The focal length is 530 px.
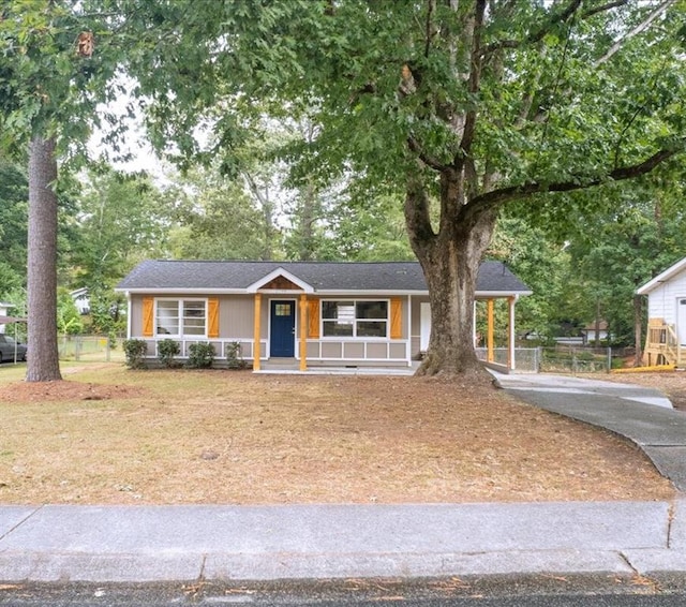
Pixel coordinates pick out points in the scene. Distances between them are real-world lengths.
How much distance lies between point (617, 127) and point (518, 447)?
259 inches

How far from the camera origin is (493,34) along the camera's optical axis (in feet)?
26.3

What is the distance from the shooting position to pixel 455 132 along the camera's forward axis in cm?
991

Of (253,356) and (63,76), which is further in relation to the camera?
(253,356)

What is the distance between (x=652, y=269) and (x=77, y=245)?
32281 mm

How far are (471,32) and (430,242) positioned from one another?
13.8 feet

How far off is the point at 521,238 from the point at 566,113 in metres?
14.6

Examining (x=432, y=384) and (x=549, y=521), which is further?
(x=432, y=384)

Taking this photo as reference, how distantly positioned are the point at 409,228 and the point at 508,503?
8.58 m

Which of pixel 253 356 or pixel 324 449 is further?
pixel 253 356

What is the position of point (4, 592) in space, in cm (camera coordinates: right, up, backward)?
(-193, -165, -305)

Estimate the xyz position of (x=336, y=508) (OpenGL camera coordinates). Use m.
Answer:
(-0.06, -1.63, -4.23)

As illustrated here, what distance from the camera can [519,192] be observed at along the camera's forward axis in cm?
961

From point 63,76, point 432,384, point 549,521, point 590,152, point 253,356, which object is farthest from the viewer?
point 253,356

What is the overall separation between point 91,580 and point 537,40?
829 cm

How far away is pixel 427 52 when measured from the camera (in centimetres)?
722

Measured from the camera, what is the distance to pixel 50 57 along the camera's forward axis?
16.5 ft

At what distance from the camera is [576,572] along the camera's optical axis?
3.29 m

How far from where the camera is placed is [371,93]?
7.65 meters

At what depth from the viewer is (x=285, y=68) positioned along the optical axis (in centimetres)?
614

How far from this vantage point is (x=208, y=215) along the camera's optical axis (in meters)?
30.4

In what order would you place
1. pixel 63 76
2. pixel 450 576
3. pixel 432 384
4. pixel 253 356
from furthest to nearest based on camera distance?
pixel 253 356, pixel 432 384, pixel 63 76, pixel 450 576

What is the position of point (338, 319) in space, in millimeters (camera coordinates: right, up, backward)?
(-159, -514, -17609)
